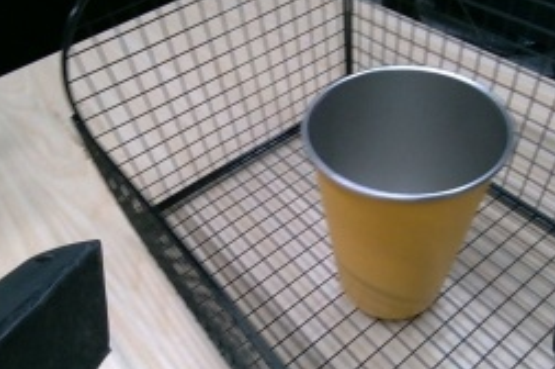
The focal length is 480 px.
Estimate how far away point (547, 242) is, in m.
0.293
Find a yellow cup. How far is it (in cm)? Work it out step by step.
Position in the image: (406, 128)
Edges: (338, 269), (439, 72)
Size in pixels = √((439 − 338)² + (269 − 72)²) = 221 px
True size ≈ 10.6 cm
Distance from the camera = focal length × true size ÷ size in pixels = 480 × 10.6 ÷ 221 = 23.0 cm
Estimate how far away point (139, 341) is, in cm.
28.2
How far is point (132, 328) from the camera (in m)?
0.288
